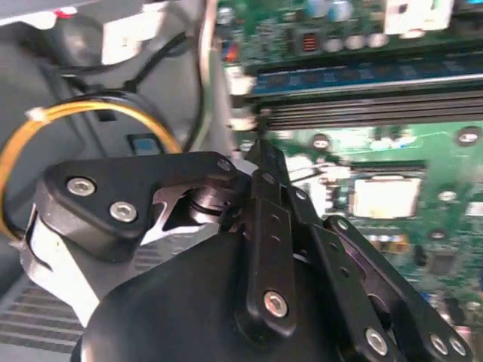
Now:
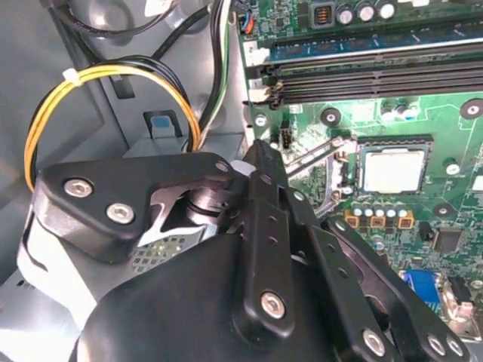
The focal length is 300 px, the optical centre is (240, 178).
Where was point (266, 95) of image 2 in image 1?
[250, 124]
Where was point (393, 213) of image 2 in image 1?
[386, 238]
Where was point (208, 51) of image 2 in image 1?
[190, 76]
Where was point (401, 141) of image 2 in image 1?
[393, 168]
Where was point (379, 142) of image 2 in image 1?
[371, 168]
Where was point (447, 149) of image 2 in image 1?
[442, 176]
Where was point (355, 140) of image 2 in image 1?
[345, 166]
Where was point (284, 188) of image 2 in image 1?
on the gripper
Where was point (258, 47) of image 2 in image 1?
[242, 73]
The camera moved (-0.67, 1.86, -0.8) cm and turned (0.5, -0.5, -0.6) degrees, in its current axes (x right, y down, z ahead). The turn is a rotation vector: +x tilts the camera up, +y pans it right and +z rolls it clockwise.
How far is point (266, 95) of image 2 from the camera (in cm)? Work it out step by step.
In image 1: (250, 124)
Lens distortion: small
With the camera's turn undone = (250, 124) rotated by (-0.5, 0.5, 0.6) degrees = (253, 127)
Disparity in y = 127 − 95 = 32 px
Pixels from centre = 127 − 178 = -51 px
Depth = (focal length × move down − pixels from centre × move ahead) ÷ disparity = (300 × 1.86 − (-51) × (-0.8)) ÷ 32 = (558 − 40.8) ÷ 32 = 517.2 ÷ 32 = 16.2 cm
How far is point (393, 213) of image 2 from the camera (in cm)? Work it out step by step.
In image 1: (386, 238)
Lens distortion: small
With the camera's turn undone = (386, 238) rotated by (-0.5, 0.5, 0.6) degrees = (389, 243)
Disparity in y = 243 − 213 = 30 px
Pixels from centre = 243 − 178 = 65 px
Depth = (focal length × move down − pixels from centre × move ahead) ÷ disparity = (300 × 1.86 − 65 × (-0.8)) ÷ 30 = (558 − (-52)) ÷ 30 = 610 ÷ 30 = 20.3 cm
